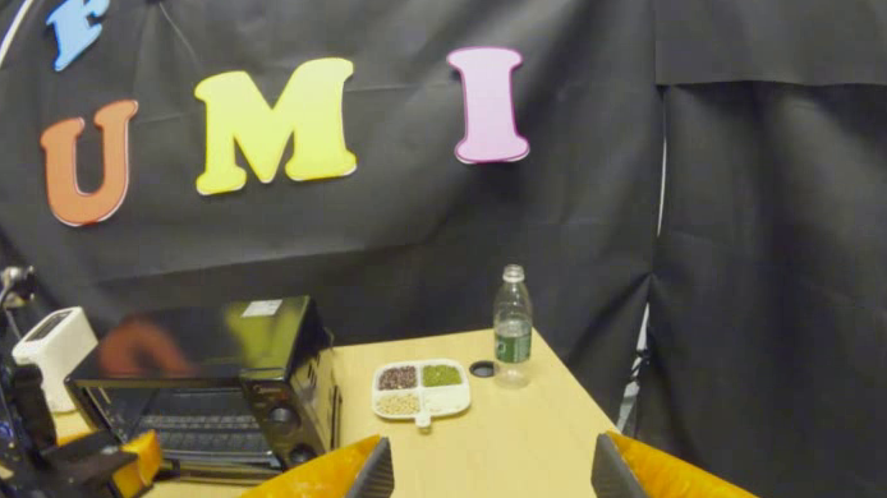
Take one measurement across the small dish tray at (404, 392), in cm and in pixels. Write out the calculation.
True size ≈ 15.2 cm
Edges: (372, 394), (468, 385)
Size in the image = √((468 - 372)² + (394 - 385)²) = 96 px
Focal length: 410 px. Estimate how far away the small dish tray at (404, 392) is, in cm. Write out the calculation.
Depth = focal length · true size / size in the image = 410 · 15.2 / 96 = 64.9 cm
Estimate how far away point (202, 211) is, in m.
0.706
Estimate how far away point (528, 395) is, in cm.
62.0
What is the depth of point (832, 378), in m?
0.532
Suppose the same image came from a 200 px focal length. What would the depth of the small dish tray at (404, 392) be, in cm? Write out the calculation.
Depth = focal length · true size / size in the image = 200 · 15.2 / 96 = 31.7 cm
